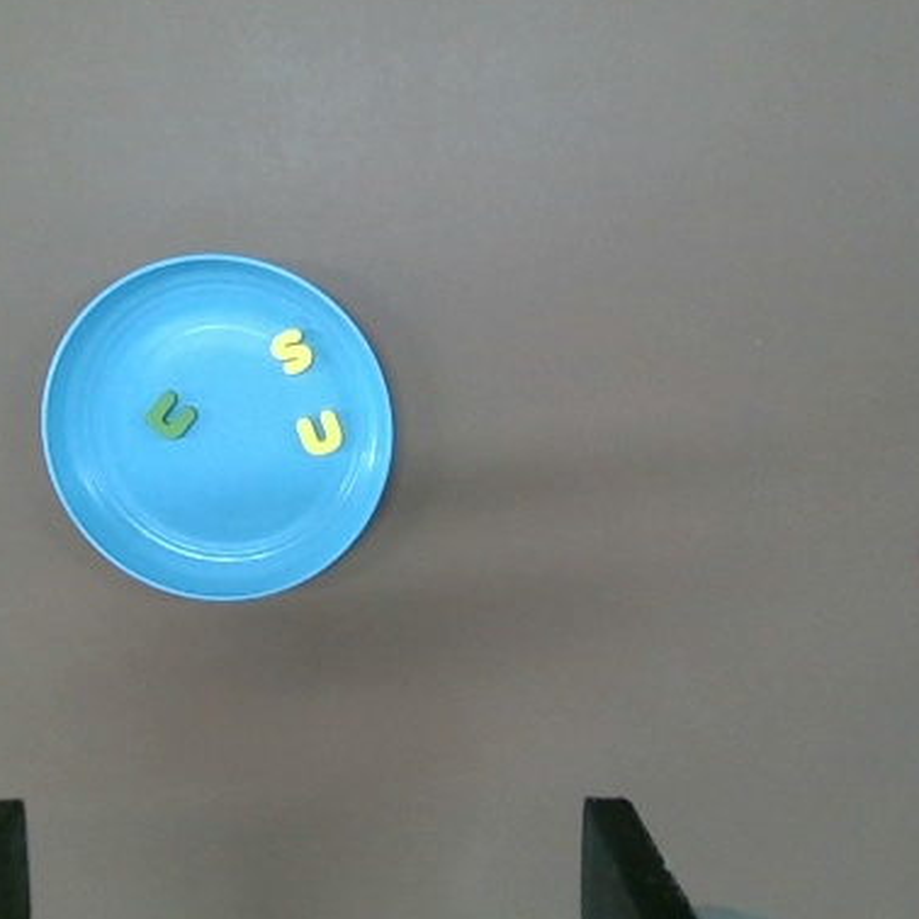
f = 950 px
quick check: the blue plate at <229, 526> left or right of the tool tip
Left, no doubt.

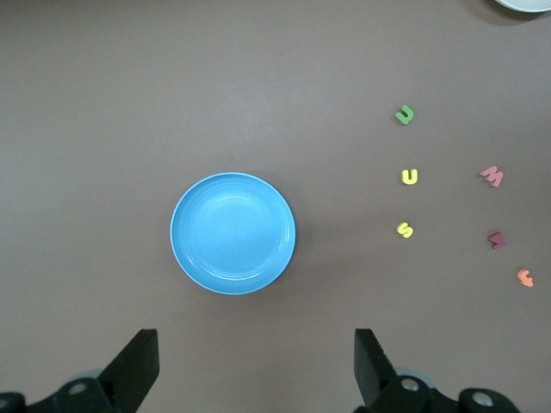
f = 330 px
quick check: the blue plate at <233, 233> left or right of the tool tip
Left, no doubt.

